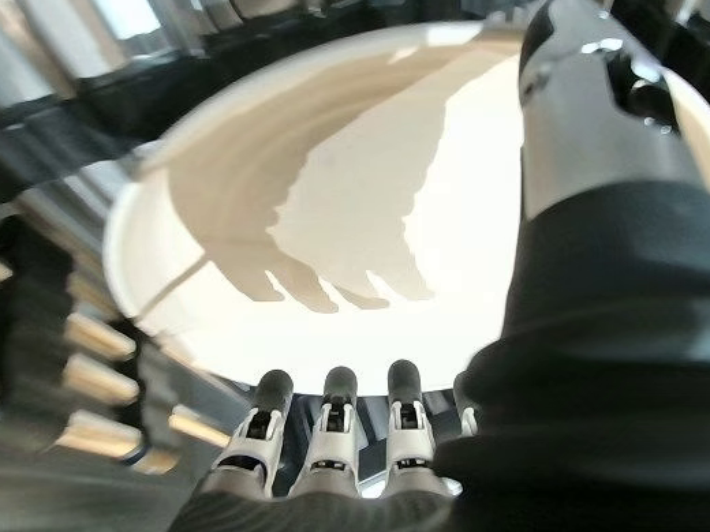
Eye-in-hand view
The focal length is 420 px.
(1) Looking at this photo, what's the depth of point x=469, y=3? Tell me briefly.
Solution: The depth is 12.1 cm.
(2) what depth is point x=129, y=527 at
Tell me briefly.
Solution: It's roughly 18.6 cm from the lens.
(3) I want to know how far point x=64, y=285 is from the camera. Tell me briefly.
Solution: 12.6 cm, roughly.
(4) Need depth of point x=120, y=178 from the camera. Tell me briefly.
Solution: Estimated at 13.0 cm.
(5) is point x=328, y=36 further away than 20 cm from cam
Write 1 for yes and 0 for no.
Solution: 0
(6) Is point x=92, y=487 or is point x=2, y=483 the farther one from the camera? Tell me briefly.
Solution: The more distant is point x=92, y=487.
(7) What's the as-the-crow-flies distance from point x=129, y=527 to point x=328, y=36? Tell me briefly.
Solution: Around 21.3 cm.
